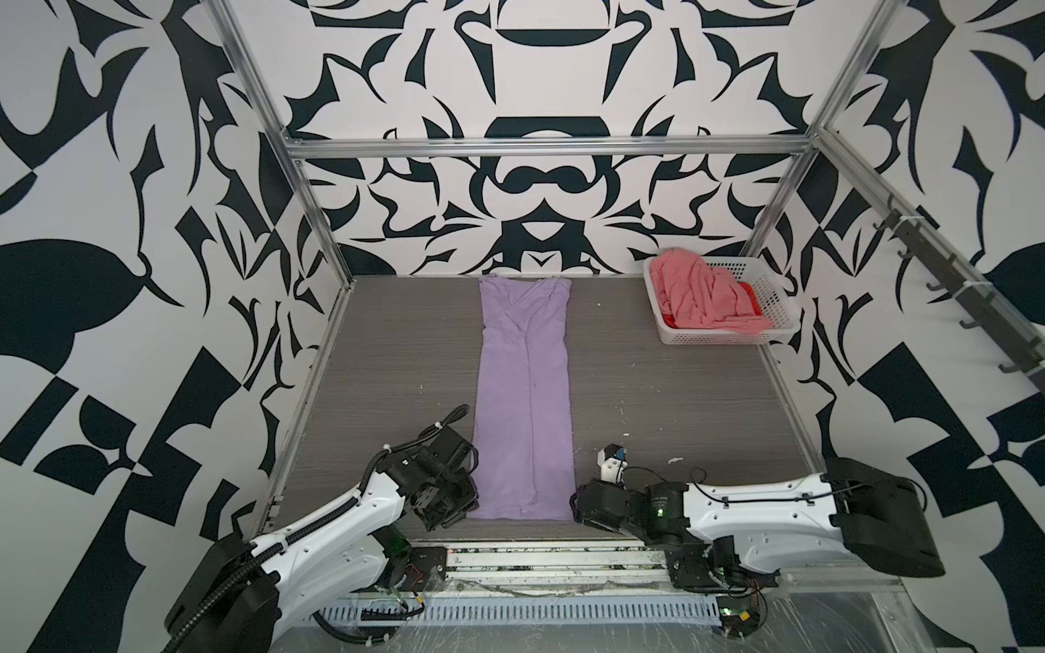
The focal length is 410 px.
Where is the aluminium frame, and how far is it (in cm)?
(804, 143), 94.6 cm
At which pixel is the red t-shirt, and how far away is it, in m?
(756, 305), 1.093 m
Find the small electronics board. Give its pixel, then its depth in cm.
(735, 613), 71.9 cm
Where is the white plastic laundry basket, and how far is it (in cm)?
(774, 303), 107.7 cm
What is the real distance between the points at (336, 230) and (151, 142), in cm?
51.9
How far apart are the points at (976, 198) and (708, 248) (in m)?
0.607
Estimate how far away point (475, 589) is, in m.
0.734
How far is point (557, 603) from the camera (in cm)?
72.1
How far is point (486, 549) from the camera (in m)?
0.785
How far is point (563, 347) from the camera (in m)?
1.061
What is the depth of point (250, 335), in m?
0.871
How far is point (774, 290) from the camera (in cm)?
108.6
